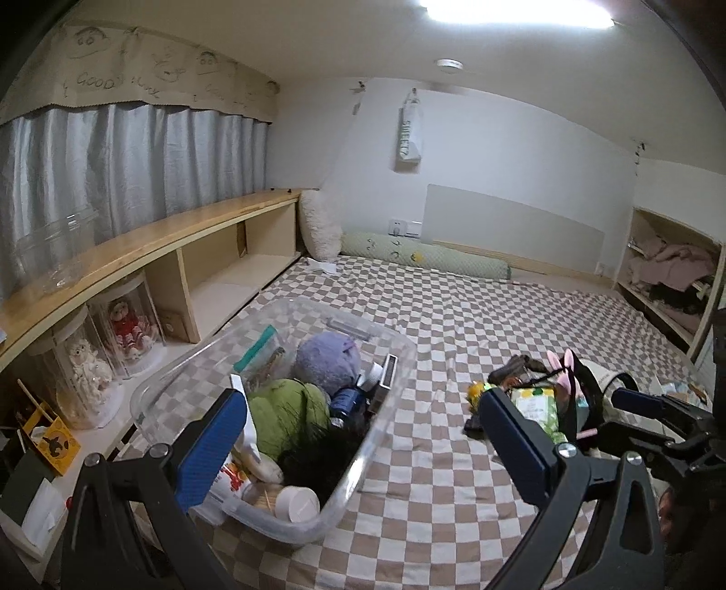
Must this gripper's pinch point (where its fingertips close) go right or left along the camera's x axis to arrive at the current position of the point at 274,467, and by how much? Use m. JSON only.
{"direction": "left", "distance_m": 0.102}

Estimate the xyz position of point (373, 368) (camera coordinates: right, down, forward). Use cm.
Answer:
(2.0, 9.2, 44.0)

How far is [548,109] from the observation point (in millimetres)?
926

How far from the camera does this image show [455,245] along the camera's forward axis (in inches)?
54.84

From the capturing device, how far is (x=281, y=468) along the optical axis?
0.295m

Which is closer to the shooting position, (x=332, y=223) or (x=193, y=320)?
(x=193, y=320)

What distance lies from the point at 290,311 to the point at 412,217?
107.1 cm

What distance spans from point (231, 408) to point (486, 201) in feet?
4.870

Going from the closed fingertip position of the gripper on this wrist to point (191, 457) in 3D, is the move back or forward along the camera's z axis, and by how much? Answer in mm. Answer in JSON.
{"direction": "back", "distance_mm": 65}

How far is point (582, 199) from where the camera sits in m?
1.108

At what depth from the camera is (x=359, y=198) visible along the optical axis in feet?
4.501

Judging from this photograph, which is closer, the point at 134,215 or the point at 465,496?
the point at 465,496

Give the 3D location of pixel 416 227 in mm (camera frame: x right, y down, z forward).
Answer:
(292, -434, 1397)

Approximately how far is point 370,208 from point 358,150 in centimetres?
31.7

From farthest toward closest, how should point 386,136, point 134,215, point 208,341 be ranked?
point 386,136, point 134,215, point 208,341

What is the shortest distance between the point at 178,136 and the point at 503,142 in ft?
4.712

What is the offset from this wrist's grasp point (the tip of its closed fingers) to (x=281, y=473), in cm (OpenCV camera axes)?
(-9.5, 16.1, 15.4)

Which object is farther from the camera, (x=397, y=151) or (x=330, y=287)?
(x=397, y=151)

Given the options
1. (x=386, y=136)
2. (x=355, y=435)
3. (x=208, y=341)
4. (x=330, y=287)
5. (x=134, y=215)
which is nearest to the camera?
(x=355, y=435)

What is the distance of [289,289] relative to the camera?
3.194 ft

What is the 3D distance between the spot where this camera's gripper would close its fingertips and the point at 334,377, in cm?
28.2

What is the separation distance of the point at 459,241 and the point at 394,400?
1253 millimetres

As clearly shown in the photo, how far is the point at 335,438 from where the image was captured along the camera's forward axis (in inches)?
11.72

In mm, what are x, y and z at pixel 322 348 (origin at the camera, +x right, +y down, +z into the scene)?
(-58, 58, 424)

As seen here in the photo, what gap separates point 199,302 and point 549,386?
99.8 centimetres

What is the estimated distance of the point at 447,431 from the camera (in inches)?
20.28

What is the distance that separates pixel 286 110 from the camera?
3.856ft
